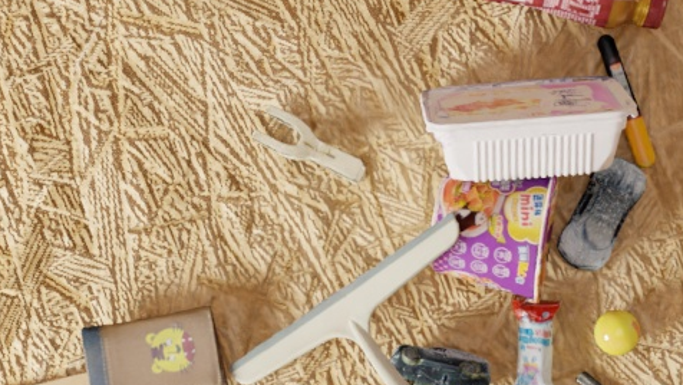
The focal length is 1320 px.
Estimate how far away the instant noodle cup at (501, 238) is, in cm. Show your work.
Edge pixels: (434, 214), (551, 214)
Actual span across the line of sight ~ 10.0 cm
Span in the image = 551 - 434 = 117 px
Depth = focal length * actual span / span in the image = 1320 * 10.0 / 117 = 112.8 cm
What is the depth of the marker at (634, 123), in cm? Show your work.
Edge pixels: (604, 34), (648, 168)
Actual span across the line of sight ~ 12.5 cm
Span in the image = sqrt((648 - 604)**2 + (168 - 34)**2) = 141 px
Depth = focal length * actual span / span in the image = 1320 * 12.5 / 141 = 117.0 cm
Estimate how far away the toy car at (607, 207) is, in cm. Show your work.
Edge pixels: (630, 160), (573, 267)
Actual span across the line of sight ~ 10.6 cm
Span in the image = sqrt((630 - 573)**2 + (267 - 160)**2) = 121 px
Depth = focal length * actual span / span in the image = 1320 * 10.6 / 121 = 115.6 cm
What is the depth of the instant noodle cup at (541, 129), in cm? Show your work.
Edge pixels: (425, 126), (635, 113)
Actual span across the line of sight ~ 17.8 cm
Span in the image = sqrt((635 - 425)**2 + (126 - 113)**2) = 210 px
Depth = focal length * actual span / span in the image = 1320 * 17.8 / 210 = 111.9 cm
